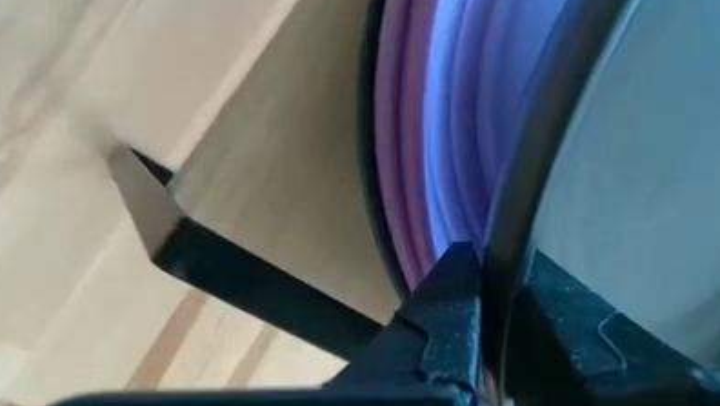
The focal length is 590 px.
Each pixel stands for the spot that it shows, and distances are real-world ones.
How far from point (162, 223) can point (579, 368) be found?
0.298 ft

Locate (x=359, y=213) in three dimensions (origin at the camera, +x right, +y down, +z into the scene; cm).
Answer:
(0.0, 0.3, 16.5)

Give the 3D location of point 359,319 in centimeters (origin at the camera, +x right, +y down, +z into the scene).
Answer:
(0.0, 2.6, 13.6)

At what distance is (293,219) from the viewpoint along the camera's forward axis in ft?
0.517

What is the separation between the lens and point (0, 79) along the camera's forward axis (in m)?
0.255

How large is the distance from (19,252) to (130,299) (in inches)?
1.96

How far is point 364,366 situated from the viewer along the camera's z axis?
0.064 m

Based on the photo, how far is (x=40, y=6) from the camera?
0.835 ft

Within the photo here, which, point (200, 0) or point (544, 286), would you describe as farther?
point (200, 0)

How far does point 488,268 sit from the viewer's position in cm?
9.0

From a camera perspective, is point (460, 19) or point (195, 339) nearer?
point (460, 19)

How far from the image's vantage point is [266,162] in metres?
0.153

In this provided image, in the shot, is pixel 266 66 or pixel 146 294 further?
pixel 146 294

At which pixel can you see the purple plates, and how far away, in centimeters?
[444,111], 13.1 centimeters

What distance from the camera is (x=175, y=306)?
302 mm

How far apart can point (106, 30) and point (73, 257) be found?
0.101m

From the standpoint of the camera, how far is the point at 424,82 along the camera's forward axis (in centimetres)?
12.5

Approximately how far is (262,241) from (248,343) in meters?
0.180
